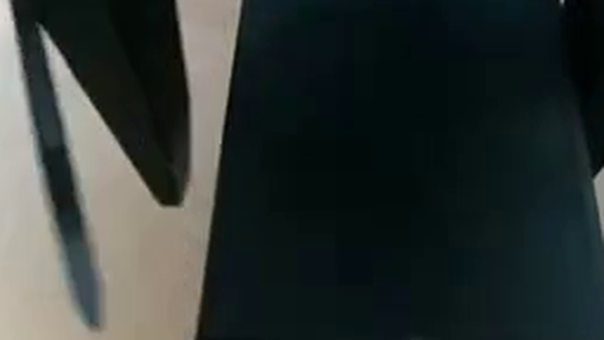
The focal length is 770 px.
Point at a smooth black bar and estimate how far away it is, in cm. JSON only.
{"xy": [406, 237], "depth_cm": 9.4}
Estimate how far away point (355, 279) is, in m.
0.092
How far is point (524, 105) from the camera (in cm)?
10.4
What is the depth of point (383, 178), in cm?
9.8
